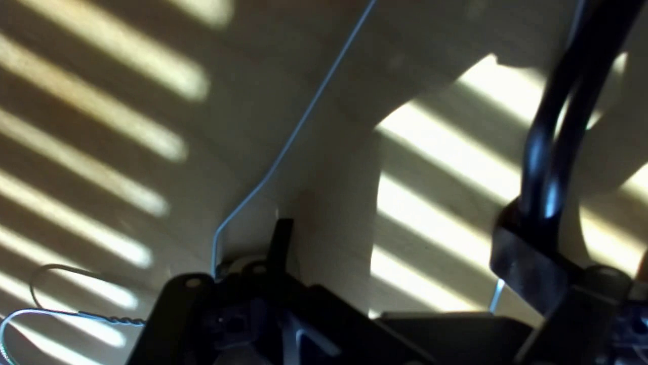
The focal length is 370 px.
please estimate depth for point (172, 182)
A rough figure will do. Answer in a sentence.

The distance between the lens and point (172, 182) is 16 cm.

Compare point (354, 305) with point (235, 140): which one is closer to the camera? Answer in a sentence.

Out of point (354, 305) and point (235, 140), closest to the camera is point (235, 140).

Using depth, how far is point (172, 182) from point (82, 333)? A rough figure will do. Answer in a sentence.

Point (172, 182) and point (82, 333) are 11 cm apart.

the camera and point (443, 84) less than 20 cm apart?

yes

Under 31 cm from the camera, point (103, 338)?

yes

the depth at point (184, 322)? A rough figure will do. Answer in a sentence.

The camera is separated from point (184, 322) by 9 cm.

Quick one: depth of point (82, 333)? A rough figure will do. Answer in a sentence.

The estimated depth of point (82, 333) from the camera is 20 cm.

